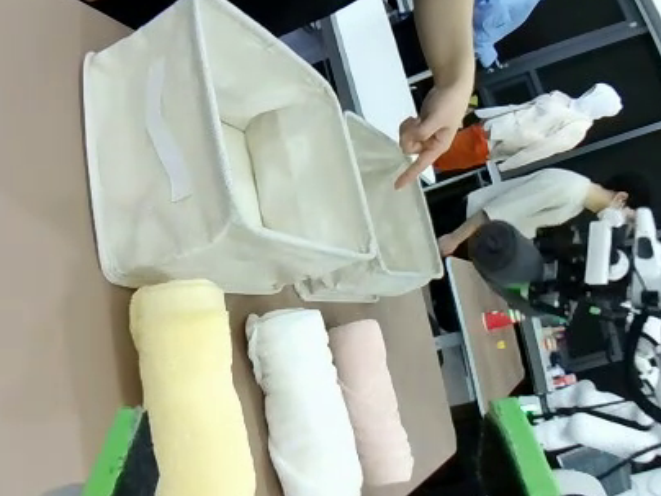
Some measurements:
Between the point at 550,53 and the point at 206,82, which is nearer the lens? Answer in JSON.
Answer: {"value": "point at 206,82"}
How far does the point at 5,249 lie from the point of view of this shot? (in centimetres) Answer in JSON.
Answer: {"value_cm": 36.8}
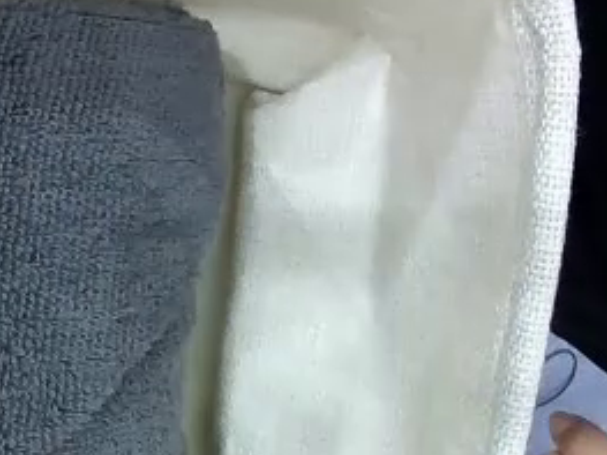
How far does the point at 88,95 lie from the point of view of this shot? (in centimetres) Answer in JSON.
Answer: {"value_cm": 15.8}
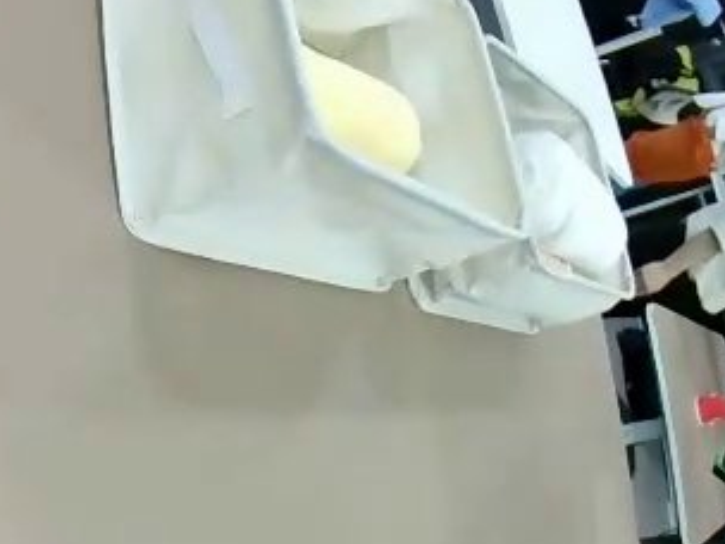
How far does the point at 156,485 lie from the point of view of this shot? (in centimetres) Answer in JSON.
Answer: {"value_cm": 43.3}
